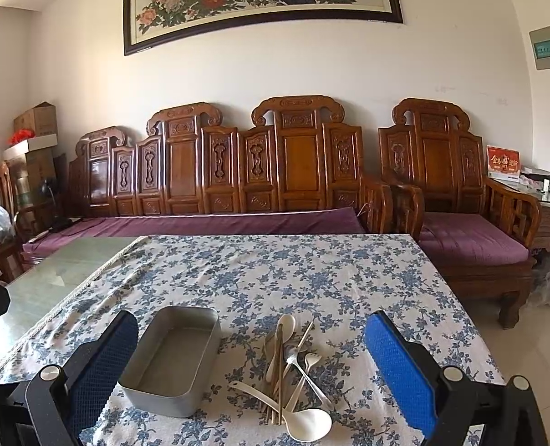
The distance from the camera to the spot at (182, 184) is 164cm.
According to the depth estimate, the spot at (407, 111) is 140cm from the camera.
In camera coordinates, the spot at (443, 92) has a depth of 135cm.
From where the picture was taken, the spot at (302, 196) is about 154cm away.
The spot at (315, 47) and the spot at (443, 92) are 82cm apart.
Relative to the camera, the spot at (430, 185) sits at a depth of 142cm.
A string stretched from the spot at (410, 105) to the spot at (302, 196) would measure 84cm.
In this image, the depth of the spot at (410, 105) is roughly 138cm.
